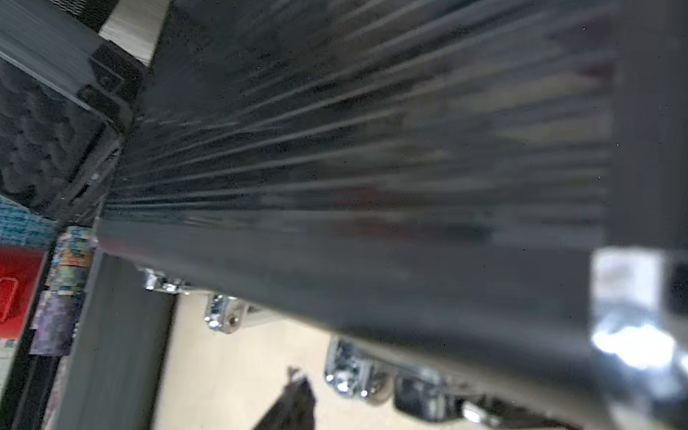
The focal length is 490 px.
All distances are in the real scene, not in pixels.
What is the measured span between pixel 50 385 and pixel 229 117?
1.679ft

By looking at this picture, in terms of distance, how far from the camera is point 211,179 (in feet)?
0.478

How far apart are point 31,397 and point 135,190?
46.8cm

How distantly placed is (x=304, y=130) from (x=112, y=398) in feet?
0.989

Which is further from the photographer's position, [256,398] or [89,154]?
[89,154]

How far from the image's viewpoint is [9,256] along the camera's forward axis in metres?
0.639

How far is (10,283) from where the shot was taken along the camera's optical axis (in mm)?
622

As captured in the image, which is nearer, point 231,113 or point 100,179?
point 231,113

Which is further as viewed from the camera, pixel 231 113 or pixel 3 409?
pixel 3 409

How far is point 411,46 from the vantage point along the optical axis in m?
0.083

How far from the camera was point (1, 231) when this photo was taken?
0.761 m

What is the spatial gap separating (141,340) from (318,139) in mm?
308

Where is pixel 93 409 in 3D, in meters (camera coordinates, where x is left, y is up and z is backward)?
(0.138, -0.101, -0.351)

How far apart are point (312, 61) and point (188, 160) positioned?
0.065 m

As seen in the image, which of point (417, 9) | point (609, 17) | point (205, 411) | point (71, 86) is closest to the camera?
point (609, 17)

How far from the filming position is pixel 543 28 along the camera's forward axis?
0.194 feet

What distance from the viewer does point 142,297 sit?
0.379m

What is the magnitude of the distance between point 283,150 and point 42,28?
320 mm

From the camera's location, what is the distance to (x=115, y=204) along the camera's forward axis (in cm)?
21.5

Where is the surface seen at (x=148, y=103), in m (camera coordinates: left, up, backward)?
(0.076, 0.044, -0.221)

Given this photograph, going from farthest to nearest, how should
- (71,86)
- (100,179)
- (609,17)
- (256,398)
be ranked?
(100,179), (71,86), (256,398), (609,17)

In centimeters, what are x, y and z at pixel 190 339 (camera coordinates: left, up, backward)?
(9.0, -6.9, -35.7)

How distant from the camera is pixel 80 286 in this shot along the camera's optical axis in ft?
1.833
